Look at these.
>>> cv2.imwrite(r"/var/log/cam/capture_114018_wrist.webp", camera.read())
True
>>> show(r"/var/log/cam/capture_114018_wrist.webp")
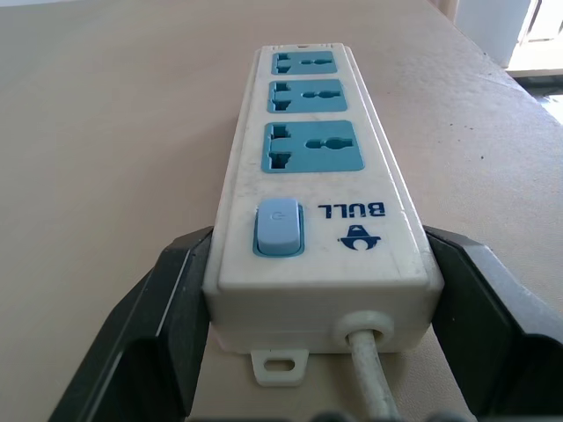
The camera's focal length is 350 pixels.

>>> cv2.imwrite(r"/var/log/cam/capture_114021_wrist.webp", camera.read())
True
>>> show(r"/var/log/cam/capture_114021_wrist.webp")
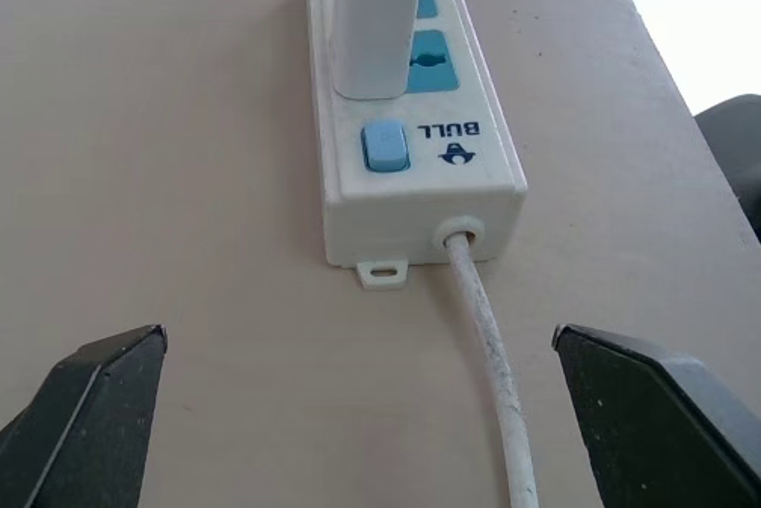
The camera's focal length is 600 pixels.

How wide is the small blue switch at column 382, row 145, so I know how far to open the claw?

Approx. 1.2 cm.

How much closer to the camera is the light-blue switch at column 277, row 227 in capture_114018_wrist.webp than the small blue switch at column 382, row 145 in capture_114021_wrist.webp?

8.2 cm.

